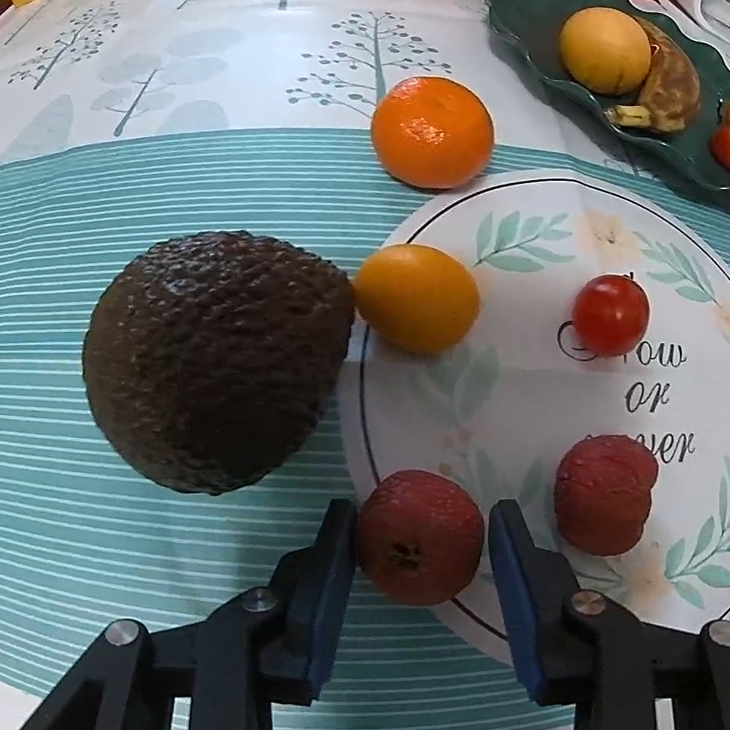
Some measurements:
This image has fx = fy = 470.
A hand sweeping in sideways from the right side of the frame would come level with which one first, the dark avocado or the rough red fruit at (420, 537)?
Answer: the rough red fruit
If I put my fingers on the right side of the small yellow-orange fruit at (416, 309), from the camera's view, are they between the small yellow-orange fruit at (416, 309) and the cherry tomato at (610, 314)?
Answer: yes
After swapping the cherry tomato at (610, 314) with the dark avocado, is the dark avocado on the left or right side of the cherry tomato at (610, 314), as seen by the camera?
Answer: right
Sliding a ruler held flat across the picture from its bottom edge upward, which of the cherry tomato at (610, 314) or the mandarin at (433, 131) does the ruler reach first?
Answer: the cherry tomato
